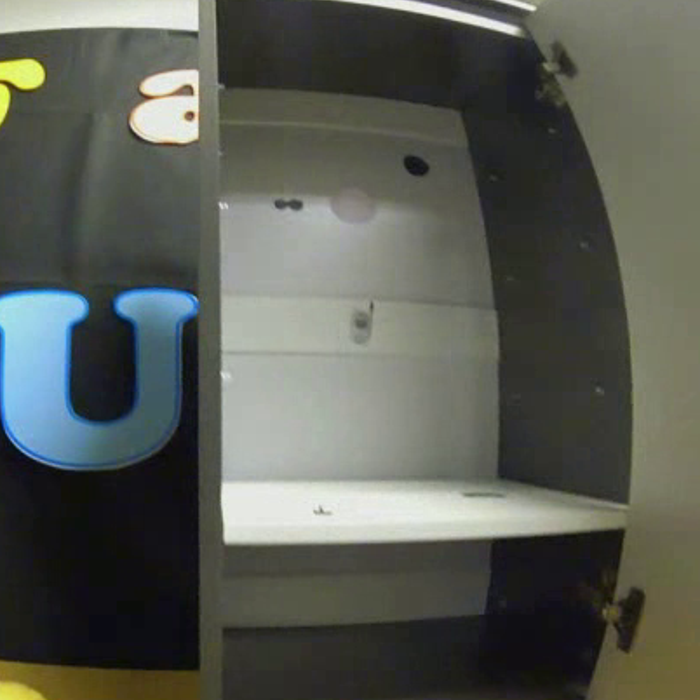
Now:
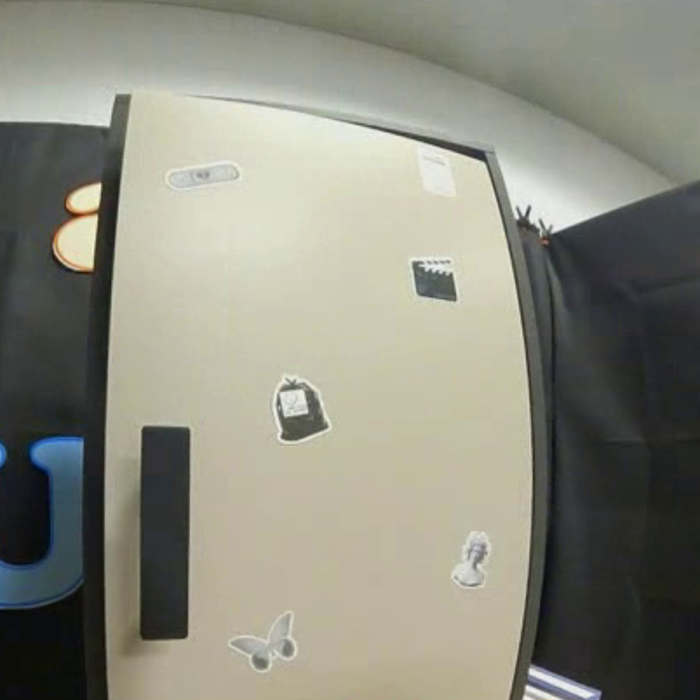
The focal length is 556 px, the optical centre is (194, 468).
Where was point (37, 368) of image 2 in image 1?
[120, 228]
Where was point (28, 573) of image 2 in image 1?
[113, 429]
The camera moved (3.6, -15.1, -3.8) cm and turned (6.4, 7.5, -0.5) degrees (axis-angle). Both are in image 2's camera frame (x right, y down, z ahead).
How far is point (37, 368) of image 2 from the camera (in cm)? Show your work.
Same point in image 1: (120, 228)
Lens distortion: too large to triangulate
Estimated depth: about 84.8 cm
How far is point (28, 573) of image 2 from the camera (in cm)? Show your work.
Same point in image 1: (113, 429)
Lens distortion: too large to triangulate
Estimated depth: about 81.1 cm
